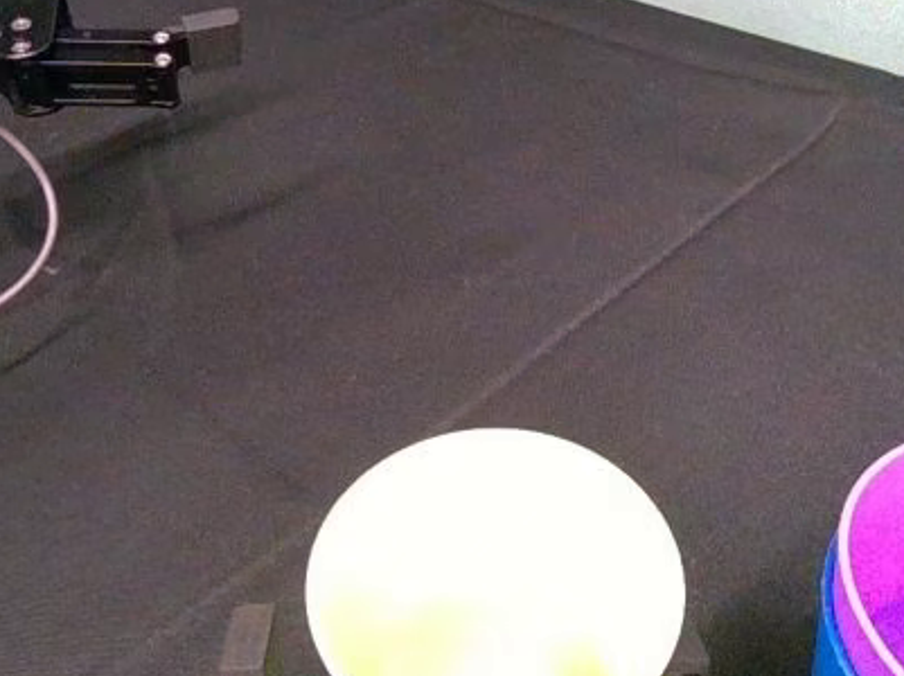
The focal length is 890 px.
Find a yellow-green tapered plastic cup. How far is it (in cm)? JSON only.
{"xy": [494, 573], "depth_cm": 18.5}
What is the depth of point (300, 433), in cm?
29.3
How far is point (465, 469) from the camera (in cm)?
17.4
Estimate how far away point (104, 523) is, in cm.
27.4
